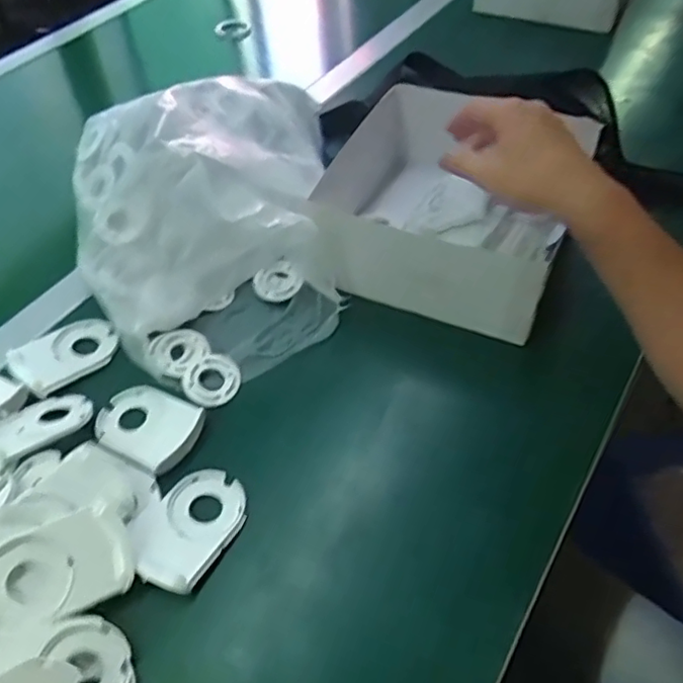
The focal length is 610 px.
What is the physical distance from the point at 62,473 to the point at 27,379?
0.114 meters

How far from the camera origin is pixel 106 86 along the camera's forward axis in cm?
230.5

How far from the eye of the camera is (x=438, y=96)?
22.97 inches

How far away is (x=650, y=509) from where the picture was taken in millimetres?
1012

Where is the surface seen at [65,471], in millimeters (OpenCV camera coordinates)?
(-189, 89, 416)

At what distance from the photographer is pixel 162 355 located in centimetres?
50.7

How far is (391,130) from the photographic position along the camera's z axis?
60.0cm

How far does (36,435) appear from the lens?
44.2cm

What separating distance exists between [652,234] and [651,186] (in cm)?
26.3

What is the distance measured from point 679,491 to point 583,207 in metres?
0.811

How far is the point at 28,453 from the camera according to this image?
43.0cm

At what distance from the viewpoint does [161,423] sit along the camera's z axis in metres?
0.471

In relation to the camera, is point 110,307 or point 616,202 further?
point 110,307

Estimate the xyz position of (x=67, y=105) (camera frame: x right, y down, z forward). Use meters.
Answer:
(-1.024, -0.881, 2.248)

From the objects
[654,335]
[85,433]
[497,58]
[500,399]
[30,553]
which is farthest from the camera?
[497,58]

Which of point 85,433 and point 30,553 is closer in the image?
point 30,553

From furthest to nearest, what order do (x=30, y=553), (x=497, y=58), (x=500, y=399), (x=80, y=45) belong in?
(x=80, y=45)
(x=497, y=58)
(x=500, y=399)
(x=30, y=553)

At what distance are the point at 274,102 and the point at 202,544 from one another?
1.437ft

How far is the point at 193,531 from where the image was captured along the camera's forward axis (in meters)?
0.412

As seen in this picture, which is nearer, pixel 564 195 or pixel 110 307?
pixel 564 195

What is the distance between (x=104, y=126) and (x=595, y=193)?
43.9 centimetres

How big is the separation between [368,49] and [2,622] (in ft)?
3.796

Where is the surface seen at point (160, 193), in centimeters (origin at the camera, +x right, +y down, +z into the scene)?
(-14.8, -12.1, 49.5)
